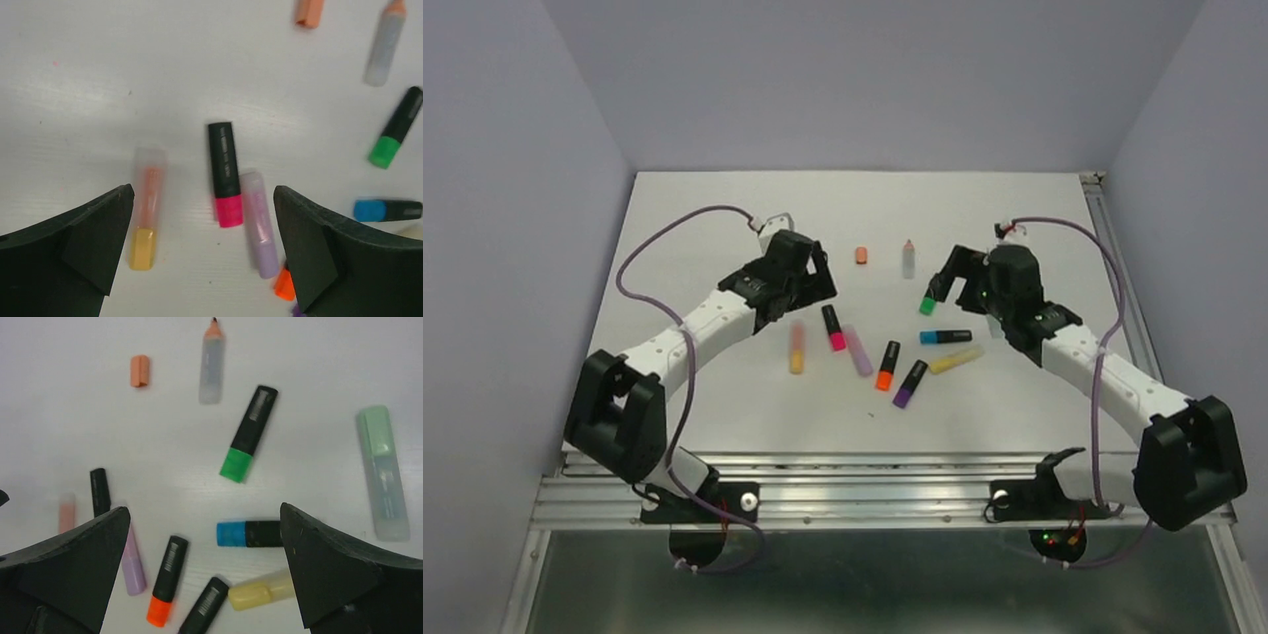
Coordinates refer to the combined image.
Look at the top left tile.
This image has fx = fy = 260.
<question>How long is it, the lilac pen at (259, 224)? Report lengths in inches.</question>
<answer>About 4.7 in, I think.</answer>
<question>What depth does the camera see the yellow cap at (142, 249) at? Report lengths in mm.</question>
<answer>Roughly 242 mm.</answer>
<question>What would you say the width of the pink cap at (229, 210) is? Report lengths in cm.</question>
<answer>Just about 2.8 cm.</answer>
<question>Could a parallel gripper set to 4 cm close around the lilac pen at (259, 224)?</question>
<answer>Yes.</answer>
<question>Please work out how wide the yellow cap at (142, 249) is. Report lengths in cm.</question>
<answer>2.2 cm, roughly.</answer>
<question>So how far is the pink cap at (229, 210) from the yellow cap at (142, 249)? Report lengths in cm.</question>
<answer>Somewhere around 9.1 cm.</answer>
